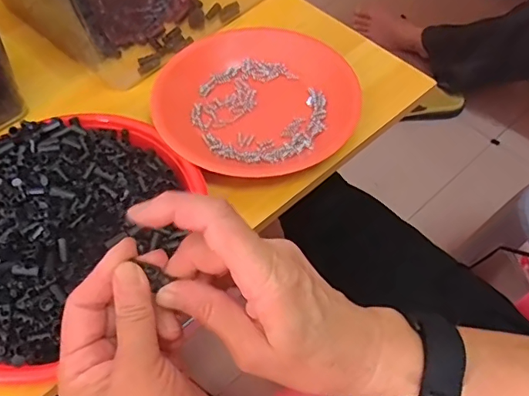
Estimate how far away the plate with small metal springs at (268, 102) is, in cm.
48.4
